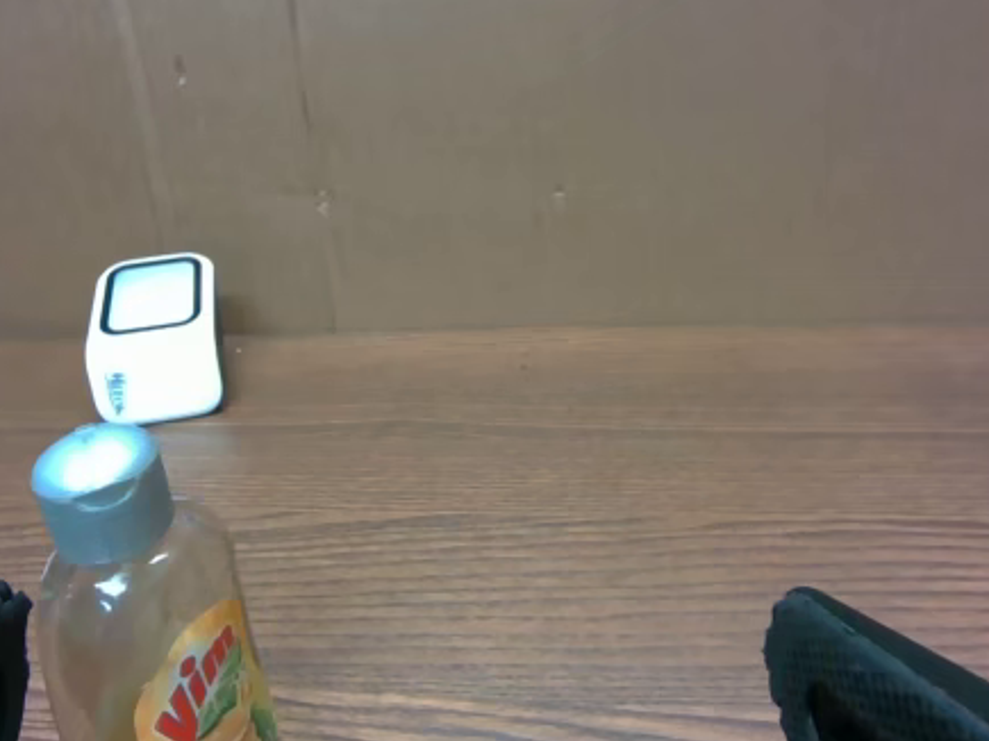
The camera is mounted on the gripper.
- Figure out the distance from the fingertips to the bottle. Reply in plain English.
- I'd put it at 5.0 inches.
